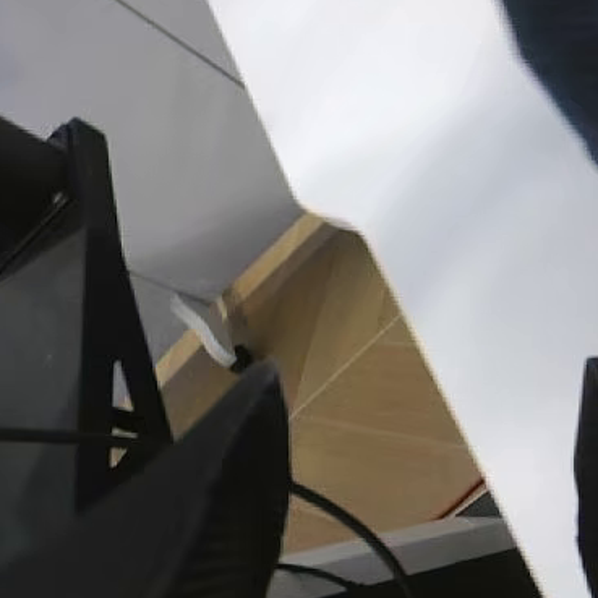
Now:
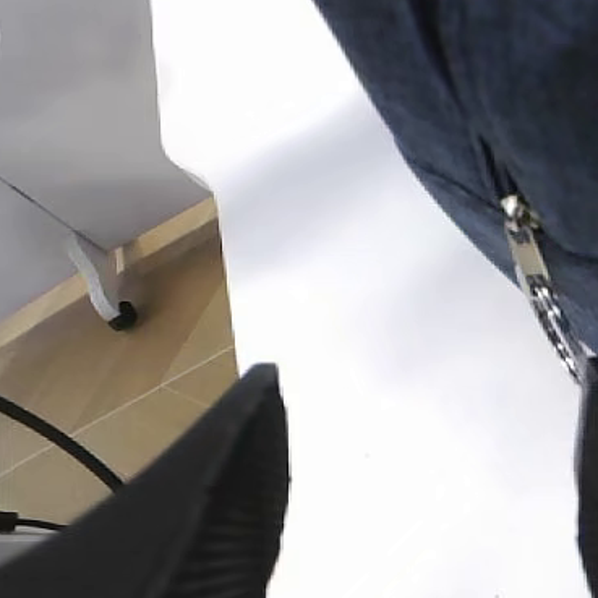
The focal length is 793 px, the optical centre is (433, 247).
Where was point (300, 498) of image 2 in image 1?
[534, 484]
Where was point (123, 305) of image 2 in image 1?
[238, 349]
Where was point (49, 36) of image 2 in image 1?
[113, 118]
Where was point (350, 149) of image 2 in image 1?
[475, 161]
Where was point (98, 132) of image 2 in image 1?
[176, 194]
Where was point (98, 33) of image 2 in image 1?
[155, 103]
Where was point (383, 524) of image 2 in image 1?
out of view
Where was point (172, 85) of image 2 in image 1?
[283, 142]
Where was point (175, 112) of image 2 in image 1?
[295, 166]
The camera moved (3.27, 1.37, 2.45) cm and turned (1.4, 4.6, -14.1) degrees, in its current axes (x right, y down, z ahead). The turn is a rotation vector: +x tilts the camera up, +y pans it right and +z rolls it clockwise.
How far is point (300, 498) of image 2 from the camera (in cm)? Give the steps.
Same point in image 1: (534, 484)
Lens distortion: small
Without the rotation = (534, 484) rotated by (-1.4, -4.6, 14.1) degrees = (408, 514)
Parallax in x = 408 - 300 = 108 px
Pixels from centre = 408 - 433 = -25 px
Depth = (focal length · move right - pixels from centre · move ahead) / parallax = (793 · 3.27 - (-25) · 2.45) / 108 = (2593.11 - (-61.25)) / 108 = 2654.36 / 108 = 24.6 cm
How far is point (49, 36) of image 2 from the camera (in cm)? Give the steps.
Same point in image 1: (113, 118)
Lens distortion: small
Without the rotation = (113, 118) rotated by (-1.4, -4.6, 14.1) degrees = (79, 49)
Parallax in x = 79 - 49 = 30 px
Pixels from centre = 79 - 433 = -354 px
Depth = (focal length · move right - pixels from centre · move ahead) / parallax = (793 · 3.27 - (-354) · 2.45) / 30 = (2593.11 - (-867.3)) / 30 = 3460.41 / 30 = 115.3 cm
